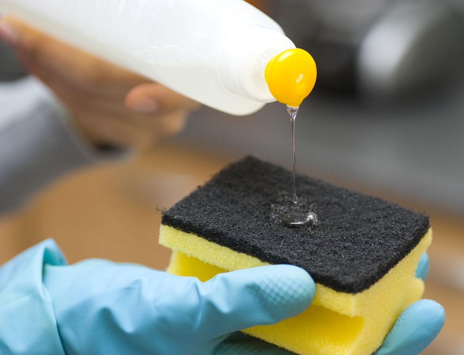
The distance between the camera and the yellow bottle cap comes out to 11.9 in.
The camera sees the black scouring pad at a depth of 12.2 in.
From where the picture was taken, the bottle neck is about 12.5 in away.
The bottle neck at (251,61) lies at a distance from the yellow bottle cap at (291,76) of about 0.9 in.
The distance between the camera and the clear liquid drip at (292,120) comes out to 12.8 in.
Along the camera's viewing axis, point (250,299) is 11.6 in out.
Point (141,287) is at a depth of 12.4 in.
Seen from the camera, point (363,231) lies at a depth of 12.7 in.
